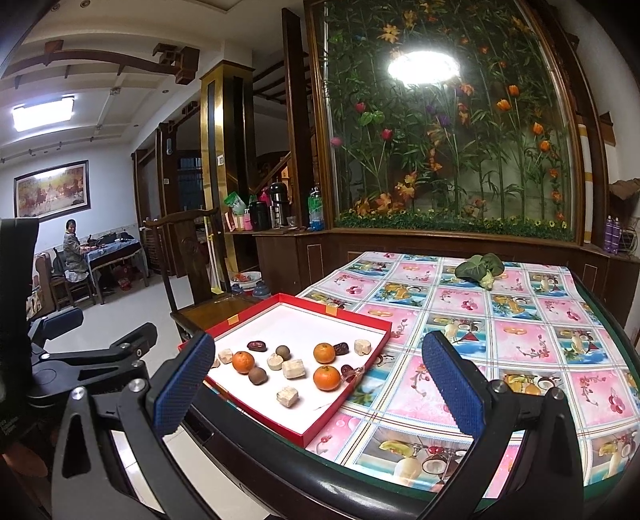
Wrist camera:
Give me the direct distance from the surface at [159, 125] to the surface at [490, 261]. [metres] Round it. Digits only. 4.30
The surface at [484, 351] or the surface at [168, 119], which one's closer? surface at [484, 351]
Roughly how far is the surface at [171, 304] from the surface at [263, 397] in the actual scene (metres)? Round it. Digits only. 1.08
Give me the depth of the surface at [159, 125]. [metres] Round it. Digits only. 2.81
How far is the surface at [490, 261] from where the picture was taken (metres)? Round it. Digits only. 0.55
Find the real distance, not the image one, between the surface at [168, 119] and the surface at [484, 351]. [metres] Round it. Digits only. 4.20
